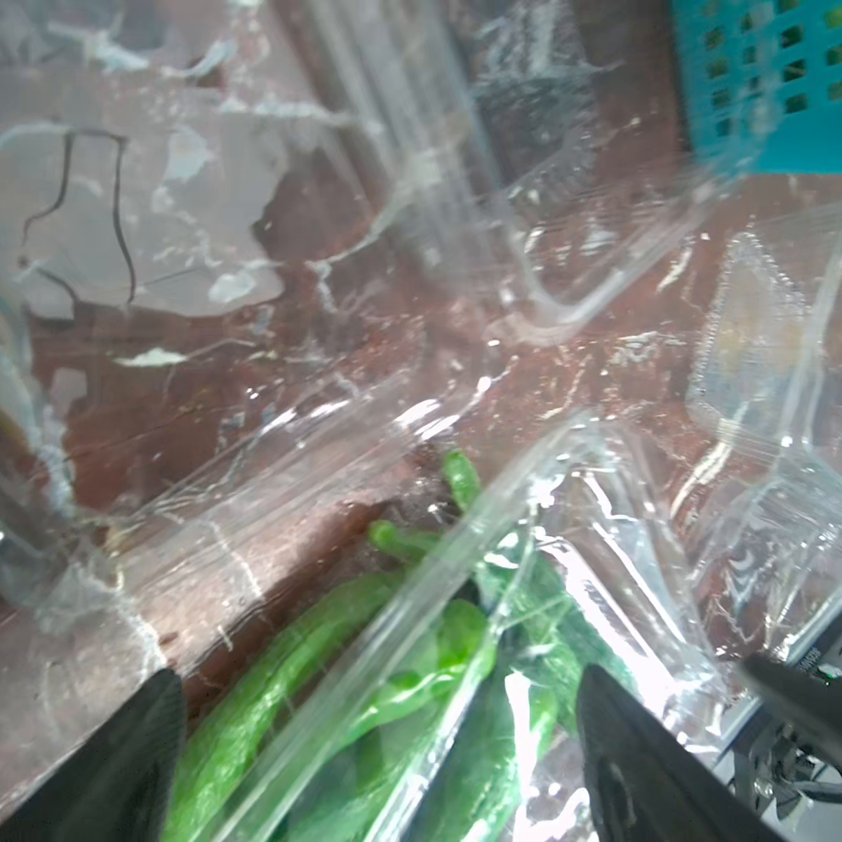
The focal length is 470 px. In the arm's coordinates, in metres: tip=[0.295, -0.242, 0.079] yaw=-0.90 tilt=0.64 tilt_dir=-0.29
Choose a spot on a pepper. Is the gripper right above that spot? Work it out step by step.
Pepper: pixel (217, 756)
Spot straight below the gripper: (276, 571)
Offset right in the image ~ -0.021 m
Offset up in the image ~ -0.047 m
Image right, in the arm's axes = (cos(yaw), sin(yaw)) = (cos(-0.90), sin(-0.90)) = (0.622, -0.783)
Image up, in the arm's axes = (-sin(yaw), cos(yaw)) = (0.783, 0.622)
Move = offset right * image right + offset up * image up = -0.021 * (0.622, -0.783) + (-0.047) * (0.783, 0.622) = (-0.050, -0.013) m
New position = tip + move = (0.295, -0.242) + (-0.050, -0.013) = (0.245, -0.255) m
Length of the move = sqrt((-0.050)**2 + (-0.013)**2) = 0.052 m
Lined up (within 0.02 m)? 0.052 >= 0.02, so no
